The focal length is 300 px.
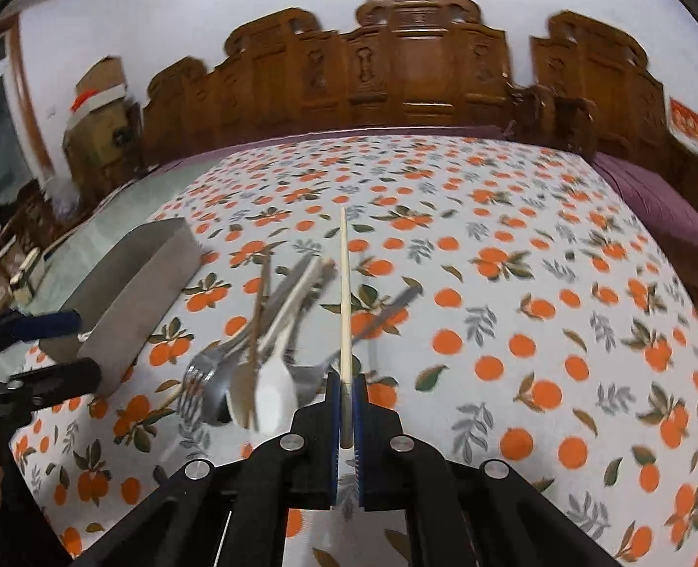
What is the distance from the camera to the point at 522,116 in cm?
70.4

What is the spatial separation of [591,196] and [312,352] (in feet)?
1.48

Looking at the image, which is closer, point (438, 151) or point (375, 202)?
point (375, 202)

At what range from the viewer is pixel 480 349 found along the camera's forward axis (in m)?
0.19

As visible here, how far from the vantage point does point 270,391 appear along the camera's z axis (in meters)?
0.16

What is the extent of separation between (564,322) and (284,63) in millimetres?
1500

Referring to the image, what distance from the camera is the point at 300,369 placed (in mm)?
194

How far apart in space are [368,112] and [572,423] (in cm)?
130.0

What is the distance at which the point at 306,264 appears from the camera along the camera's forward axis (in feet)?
0.85

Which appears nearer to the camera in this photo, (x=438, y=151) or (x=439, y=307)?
(x=439, y=307)

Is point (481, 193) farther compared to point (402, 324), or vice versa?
point (481, 193)

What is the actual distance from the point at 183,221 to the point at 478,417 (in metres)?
0.34

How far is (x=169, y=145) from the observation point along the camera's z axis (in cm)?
153.8

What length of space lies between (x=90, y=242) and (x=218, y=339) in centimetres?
61.7

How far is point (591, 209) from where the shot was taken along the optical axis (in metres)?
0.31

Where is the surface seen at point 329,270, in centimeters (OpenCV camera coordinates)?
(-1.7, -1.1, 27.1)

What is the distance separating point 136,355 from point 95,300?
129mm

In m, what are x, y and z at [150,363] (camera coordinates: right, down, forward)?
(-0.174, 0.066, 0.217)

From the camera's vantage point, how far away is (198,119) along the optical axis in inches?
54.97

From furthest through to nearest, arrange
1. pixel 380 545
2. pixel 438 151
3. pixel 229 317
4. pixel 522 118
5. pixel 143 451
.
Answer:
pixel 522 118, pixel 438 151, pixel 229 317, pixel 143 451, pixel 380 545

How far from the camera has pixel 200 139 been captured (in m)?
1.46

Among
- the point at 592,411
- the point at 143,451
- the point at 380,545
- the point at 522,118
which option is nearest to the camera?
the point at 380,545

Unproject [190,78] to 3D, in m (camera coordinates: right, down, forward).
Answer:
(-0.895, -1.212, 1.275)
